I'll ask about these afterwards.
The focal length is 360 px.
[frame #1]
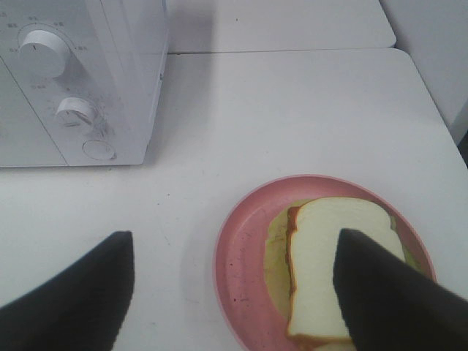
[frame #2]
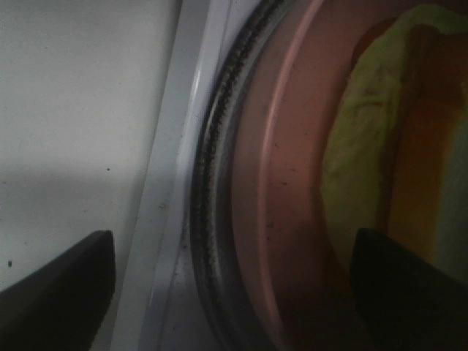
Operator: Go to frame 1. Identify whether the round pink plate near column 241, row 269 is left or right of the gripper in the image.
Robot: Easy: right.
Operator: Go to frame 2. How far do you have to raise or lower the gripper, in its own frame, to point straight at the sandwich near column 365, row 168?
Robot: Nudge it 14 mm up.
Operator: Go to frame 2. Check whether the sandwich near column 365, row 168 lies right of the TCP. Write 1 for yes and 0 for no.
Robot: 1
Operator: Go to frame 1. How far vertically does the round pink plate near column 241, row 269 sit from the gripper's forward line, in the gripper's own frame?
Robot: 166 mm down.
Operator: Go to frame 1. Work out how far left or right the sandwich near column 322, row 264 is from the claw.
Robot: Maybe 83 mm right.
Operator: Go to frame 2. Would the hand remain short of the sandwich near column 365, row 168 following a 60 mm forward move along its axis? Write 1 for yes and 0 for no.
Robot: 0
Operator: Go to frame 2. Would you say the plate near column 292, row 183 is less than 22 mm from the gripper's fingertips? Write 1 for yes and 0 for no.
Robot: 0
